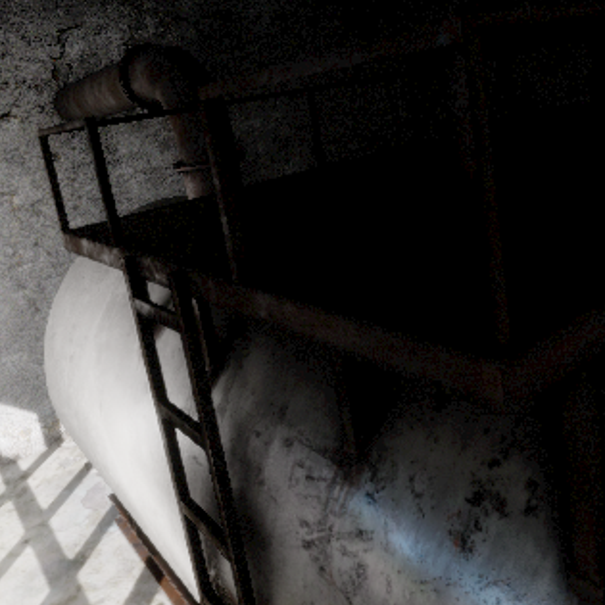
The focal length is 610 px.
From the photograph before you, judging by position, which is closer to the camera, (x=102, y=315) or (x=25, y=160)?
(x=102, y=315)

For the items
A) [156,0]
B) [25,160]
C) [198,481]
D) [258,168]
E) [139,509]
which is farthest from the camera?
[258,168]

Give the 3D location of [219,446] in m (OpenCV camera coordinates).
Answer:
(-0.39, 0.64, 2.92)

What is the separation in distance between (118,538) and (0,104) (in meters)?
6.14

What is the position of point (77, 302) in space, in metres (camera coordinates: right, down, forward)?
(-2.31, -0.03, 6.28)

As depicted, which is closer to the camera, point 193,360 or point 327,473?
point 193,360

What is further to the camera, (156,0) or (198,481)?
(156,0)

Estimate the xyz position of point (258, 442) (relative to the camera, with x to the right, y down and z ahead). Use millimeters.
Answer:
(-243, 722, 3379)

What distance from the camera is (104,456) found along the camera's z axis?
542cm

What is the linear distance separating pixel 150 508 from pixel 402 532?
8.48 ft

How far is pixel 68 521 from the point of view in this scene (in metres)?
8.06

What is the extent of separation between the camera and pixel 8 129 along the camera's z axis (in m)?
8.71

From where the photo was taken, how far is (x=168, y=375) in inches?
171

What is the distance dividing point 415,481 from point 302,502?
2.25ft

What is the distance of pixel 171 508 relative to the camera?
418 centimetres

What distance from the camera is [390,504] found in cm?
261

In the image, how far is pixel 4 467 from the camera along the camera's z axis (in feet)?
31.5

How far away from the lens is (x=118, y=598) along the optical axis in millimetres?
6691

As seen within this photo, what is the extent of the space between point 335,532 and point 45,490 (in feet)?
23.7

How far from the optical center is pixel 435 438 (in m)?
2.57

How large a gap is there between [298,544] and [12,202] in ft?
25.6

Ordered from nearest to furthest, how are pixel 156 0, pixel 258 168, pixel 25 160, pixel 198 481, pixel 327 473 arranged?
pixel 327 473 → pixel 198 481 → pixel 25 160 → pixel 156 0 → pixel 258 168

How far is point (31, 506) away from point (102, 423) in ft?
13.6
